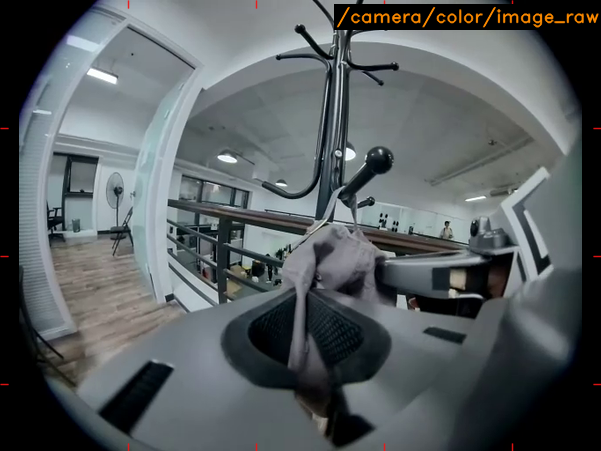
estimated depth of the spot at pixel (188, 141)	2.7 metres.
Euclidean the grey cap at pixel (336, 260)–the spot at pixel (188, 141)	4.8 metres.
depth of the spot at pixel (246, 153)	4.0 metres.
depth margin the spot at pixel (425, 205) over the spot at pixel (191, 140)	1.7 metres.
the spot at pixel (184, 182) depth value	3.4 metres.
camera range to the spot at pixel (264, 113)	2.5 metres.
